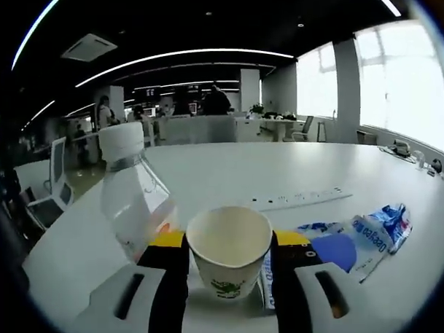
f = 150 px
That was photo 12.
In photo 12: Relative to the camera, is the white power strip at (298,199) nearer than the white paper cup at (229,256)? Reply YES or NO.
NO
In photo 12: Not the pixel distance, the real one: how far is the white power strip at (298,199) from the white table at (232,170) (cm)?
22 cm
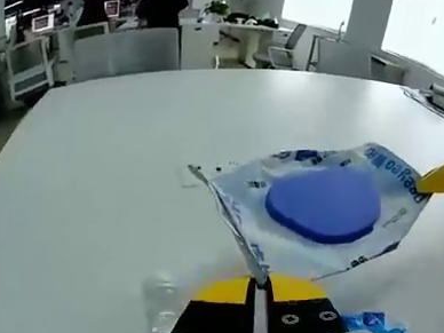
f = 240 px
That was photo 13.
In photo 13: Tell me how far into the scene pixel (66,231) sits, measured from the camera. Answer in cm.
27 cm
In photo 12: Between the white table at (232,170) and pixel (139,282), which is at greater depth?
the white table at (232,170)
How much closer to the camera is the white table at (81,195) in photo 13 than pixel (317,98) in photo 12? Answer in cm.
258 cm
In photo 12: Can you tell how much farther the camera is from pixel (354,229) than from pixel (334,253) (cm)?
3 cm
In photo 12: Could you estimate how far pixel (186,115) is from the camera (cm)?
217 cm
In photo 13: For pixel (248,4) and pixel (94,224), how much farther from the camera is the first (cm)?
434 cm
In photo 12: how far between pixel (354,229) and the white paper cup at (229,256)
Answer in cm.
22 cm
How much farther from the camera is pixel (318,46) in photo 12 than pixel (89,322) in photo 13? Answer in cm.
208 cm
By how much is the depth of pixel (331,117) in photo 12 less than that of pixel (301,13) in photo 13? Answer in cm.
70 cm
